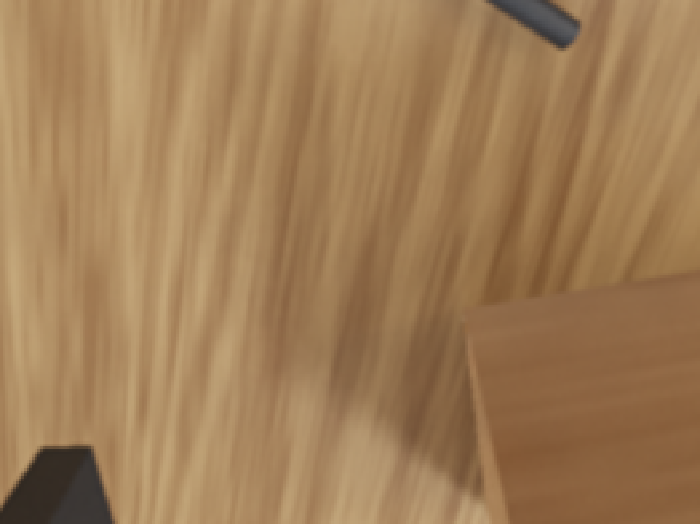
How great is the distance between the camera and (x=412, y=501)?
0.510 ft

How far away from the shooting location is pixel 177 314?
0.127m

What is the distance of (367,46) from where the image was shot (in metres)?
0.102

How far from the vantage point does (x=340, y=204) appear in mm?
117

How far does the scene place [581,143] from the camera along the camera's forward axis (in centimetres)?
11.1

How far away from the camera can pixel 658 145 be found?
4.40 inches

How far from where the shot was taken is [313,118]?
4.26 inches

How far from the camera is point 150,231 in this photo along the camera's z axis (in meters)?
0.118
